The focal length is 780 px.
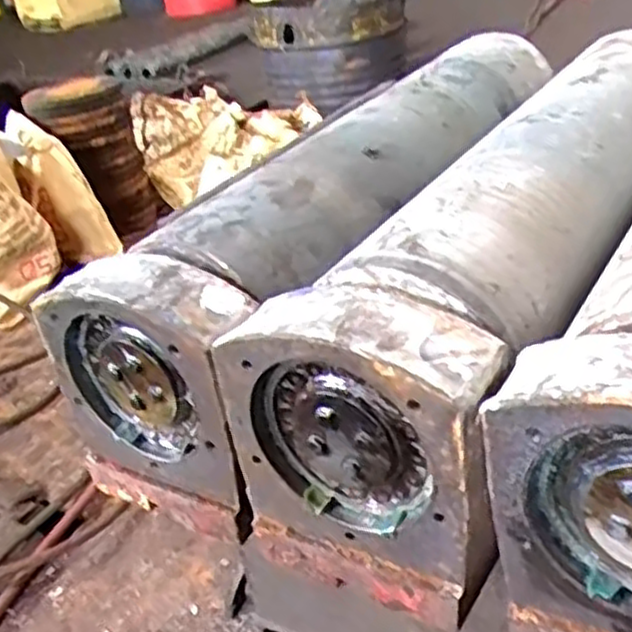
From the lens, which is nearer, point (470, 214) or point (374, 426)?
point (374, 426)

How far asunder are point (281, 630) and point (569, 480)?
2.040 ft

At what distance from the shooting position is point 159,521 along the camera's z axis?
114.2 cm

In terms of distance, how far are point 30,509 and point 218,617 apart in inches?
14.36

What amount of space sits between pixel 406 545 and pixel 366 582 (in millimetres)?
41

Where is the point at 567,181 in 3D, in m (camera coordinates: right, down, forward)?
(0.187, -0.100, 0.582)

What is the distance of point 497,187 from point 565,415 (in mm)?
244

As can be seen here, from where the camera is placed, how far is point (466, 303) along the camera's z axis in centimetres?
45.6

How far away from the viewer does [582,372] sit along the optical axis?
367mm

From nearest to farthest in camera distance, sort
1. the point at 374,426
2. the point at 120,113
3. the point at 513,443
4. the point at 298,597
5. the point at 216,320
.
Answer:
the point at 513,443 < the point at 374,426 < the point at 216,320 < the point at 298,597 < the point at 120,113

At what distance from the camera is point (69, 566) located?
1.08 metres

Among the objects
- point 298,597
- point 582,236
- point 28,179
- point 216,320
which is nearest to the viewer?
point 216,320

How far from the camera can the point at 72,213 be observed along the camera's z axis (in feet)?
7.13

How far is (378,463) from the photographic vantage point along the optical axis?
44.0 cm

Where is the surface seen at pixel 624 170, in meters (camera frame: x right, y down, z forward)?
(0.250, -0.118, 0.635)

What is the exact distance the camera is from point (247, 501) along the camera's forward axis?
52.9cm

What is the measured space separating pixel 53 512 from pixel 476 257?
896 millimetres

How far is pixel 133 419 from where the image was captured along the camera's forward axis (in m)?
0.58

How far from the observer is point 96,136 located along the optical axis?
236.5 centimetres

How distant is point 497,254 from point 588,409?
0.542ft

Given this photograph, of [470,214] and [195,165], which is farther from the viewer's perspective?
[195,165]

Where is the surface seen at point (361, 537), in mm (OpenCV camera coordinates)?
(28, 137, 480)

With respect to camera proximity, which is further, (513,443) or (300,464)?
(300,464)
